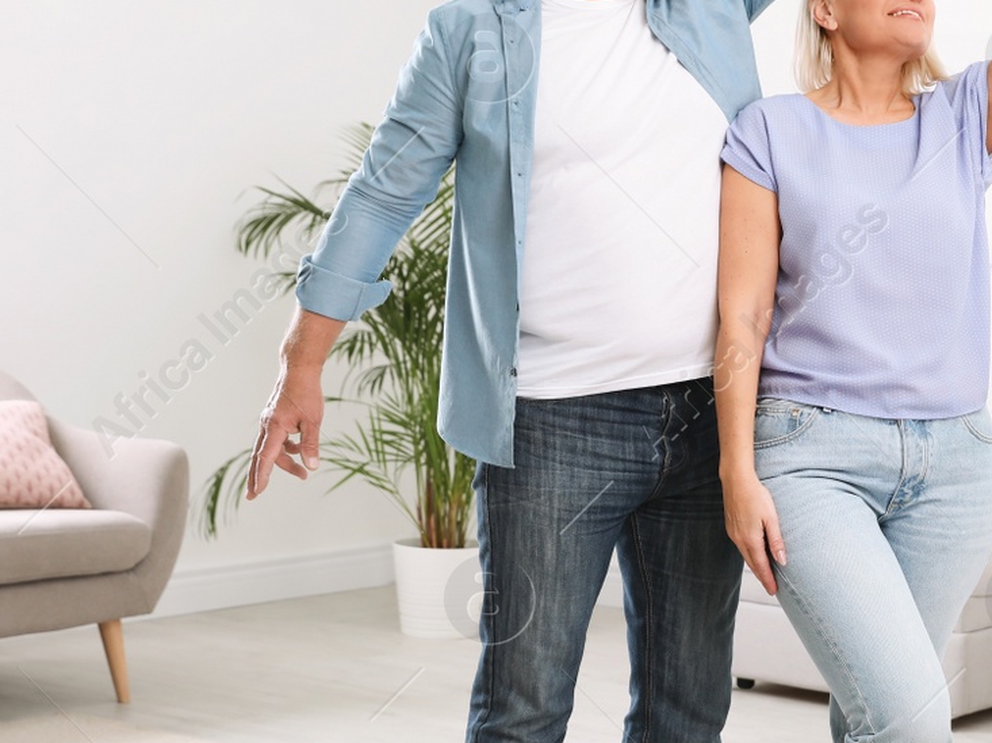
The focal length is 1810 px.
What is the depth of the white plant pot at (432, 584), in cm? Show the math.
Edge pixels: (436, 547), (436, 638)
Physical size ≈ 25.5 cm
Size in pixels = 638 − 547 = 91 px
Depth = focal length × physical size / size in pixels = 1810 × 25.5 / 91 = 507.2 cm
